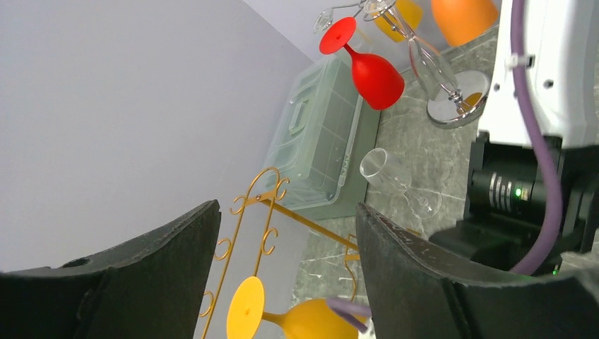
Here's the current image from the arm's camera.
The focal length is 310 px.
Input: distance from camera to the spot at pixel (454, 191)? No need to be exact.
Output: 59 centimeters
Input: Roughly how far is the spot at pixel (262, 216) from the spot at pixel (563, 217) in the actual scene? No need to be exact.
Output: 67 centimeters
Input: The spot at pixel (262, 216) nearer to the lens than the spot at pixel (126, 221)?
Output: no
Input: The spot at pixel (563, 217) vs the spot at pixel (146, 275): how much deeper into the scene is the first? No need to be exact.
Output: 13 centimeters
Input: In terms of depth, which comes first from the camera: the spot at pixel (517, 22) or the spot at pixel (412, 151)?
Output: the spot at pixel (517, 22)
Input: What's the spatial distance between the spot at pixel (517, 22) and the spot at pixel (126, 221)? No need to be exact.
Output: 69 centimeters
